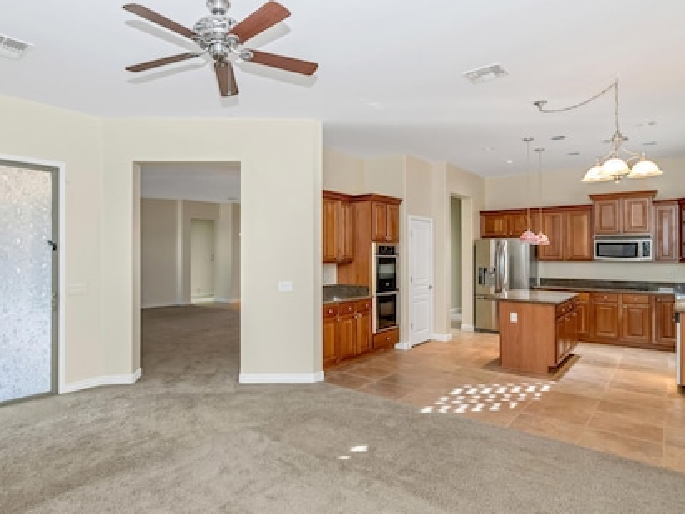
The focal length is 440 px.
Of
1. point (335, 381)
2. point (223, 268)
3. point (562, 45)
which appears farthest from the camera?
point (223, 268)

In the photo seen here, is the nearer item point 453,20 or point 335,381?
point 453,20

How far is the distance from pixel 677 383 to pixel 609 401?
915mm

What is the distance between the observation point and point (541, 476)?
316 cm

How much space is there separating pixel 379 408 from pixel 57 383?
3381 mm

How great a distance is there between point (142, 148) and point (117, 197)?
0.62 m

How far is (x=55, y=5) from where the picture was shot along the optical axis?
2643 mm

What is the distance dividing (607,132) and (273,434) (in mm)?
5739

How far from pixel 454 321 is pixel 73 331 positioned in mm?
7708

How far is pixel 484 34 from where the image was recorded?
3.51 meters

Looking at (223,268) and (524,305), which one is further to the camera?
(223,268)

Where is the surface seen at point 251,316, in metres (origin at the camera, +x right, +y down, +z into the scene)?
(-1.09, 0.70, 5.06)

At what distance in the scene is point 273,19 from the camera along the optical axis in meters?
2.34

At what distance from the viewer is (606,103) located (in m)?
5.29

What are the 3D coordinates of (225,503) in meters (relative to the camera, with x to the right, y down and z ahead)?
(-0.71, 1.46, 2.49)

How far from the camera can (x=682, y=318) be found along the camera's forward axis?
5.26 m

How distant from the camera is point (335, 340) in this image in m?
5.91

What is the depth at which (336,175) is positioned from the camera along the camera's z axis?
6911 millimetres

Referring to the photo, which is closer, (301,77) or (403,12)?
(403,12)

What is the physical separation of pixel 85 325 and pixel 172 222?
7.90 metres

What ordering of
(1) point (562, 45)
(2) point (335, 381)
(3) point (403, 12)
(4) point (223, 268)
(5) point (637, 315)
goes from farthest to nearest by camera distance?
(4) point (223, 268)
(5) point (637, 315)
(2) point (335, 381)
(1) point (562, 45)
(3) point (403, 12)

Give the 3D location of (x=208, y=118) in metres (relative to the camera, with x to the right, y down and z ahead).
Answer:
(-1.57, -1.58, 4.97)

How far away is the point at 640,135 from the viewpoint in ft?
22.3
